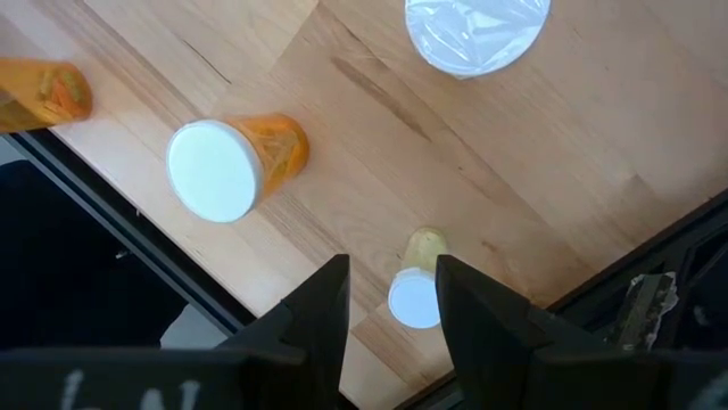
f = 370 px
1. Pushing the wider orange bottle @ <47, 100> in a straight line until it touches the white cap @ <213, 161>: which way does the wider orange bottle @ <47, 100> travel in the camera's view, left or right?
Right
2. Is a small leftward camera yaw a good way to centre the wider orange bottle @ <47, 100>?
Yes
